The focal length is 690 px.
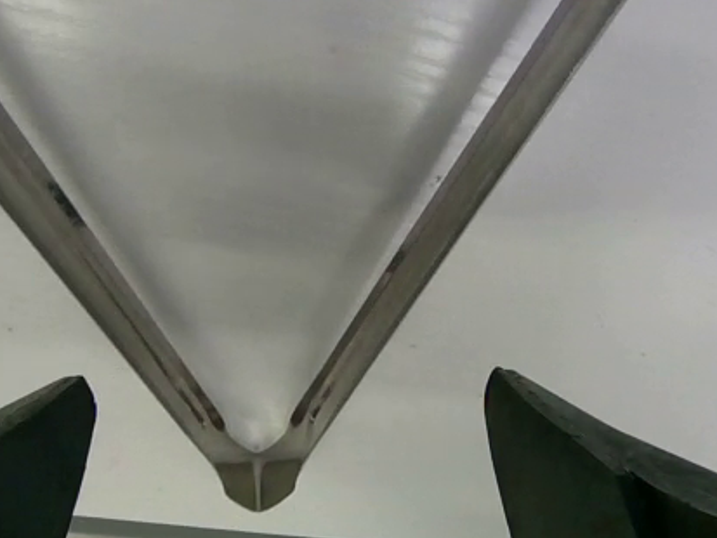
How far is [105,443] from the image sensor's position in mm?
229

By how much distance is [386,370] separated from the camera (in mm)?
224

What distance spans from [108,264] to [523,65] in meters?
0.117

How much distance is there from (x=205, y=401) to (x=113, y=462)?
47mm

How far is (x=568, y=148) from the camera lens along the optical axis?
0.182 m

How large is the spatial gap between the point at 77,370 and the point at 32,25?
106mm

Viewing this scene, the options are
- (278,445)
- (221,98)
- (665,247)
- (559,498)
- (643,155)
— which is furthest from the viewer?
(278,445)

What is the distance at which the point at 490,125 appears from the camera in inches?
6.69

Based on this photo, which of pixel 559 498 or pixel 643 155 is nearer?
pixel 559 498

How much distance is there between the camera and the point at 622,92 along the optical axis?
0.175 meters

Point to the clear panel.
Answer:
(259, 190)

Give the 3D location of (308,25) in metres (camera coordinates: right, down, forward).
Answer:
(-0.011, -0.054, 0.153)

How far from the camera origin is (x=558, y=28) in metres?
0.158

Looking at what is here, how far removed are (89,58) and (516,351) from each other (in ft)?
0.505

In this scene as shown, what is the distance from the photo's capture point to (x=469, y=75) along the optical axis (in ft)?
0.544

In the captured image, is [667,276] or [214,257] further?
[667,276]

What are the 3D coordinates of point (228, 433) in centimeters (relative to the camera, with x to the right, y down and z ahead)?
(-4.5, 5.7, 23.4)

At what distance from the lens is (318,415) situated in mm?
218
